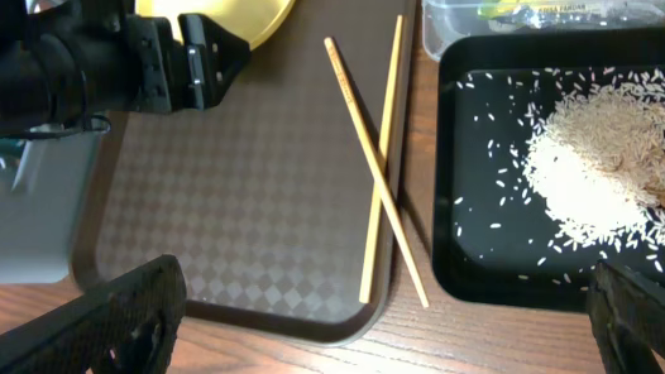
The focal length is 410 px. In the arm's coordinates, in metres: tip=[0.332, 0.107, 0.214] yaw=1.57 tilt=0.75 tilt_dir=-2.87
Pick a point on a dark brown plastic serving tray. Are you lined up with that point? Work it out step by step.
Dark brown plastic serving tray: at (489, 272)
Going straight down, the gripper lands at: (455, 277)
Gap right in the image: about 0.024 m
Gap up in the image: about 0.004 m
Image right, in the arm's axes = (cos(yaw), sin(yaw)) = (cos(1.57), sin(1.57)) = (0.001, 1.000)
Image up, in the arm's axes = (-sin(yaw), cos(yaw)) = (-1.000, 0.001)
Move = gap right * image right + gap up * image up = 0.024 * (0.001, 1.000) + 0.004 * (-1.000, 0.001) = (-0.004, 0.024) m
New position = tip + move = (0.332, 0.107) + (-0.004, 0.024) = (0.328, 0.131) m
Length of the move = sqrt((-0.004)^2 + 0.024^2) = 0.024 m
Lined up (within 0.02 m)? 0.024 >= 0.02, so no
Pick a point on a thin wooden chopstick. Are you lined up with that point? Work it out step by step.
Thin wooden chopstick: at (372, 154)
Going straight down, the gripper lands at: (455, 277)
Gap right in the image: about -0.061 m
Gap up in the image: about 0.094 m
Image right, in the arm's axes = (cos(yaw), sin(yaw)) = (cos(1.57), sin(1.57)) = (0.001, 1.000)
Image up, in the arm's axes = (-sin(yaw), cos(yaw)) = (-1.000, 0.001)
Move = gap right * image right + gap up * image up = -0.061 * (0.001, 1.000) + 0.094 * (-1.000, 0.001) = (-0.094, -0.061) m
New position = tip + move = (0.332, 0.107) + (-0.094, -0.061) = (0.238, 0.046) m
Length of the move = sqrt((-0.094)^2 + (-0.061)^2) = 0.112 m
Lined up (within 0.02 m)? 0.112 >= 0.02, so no
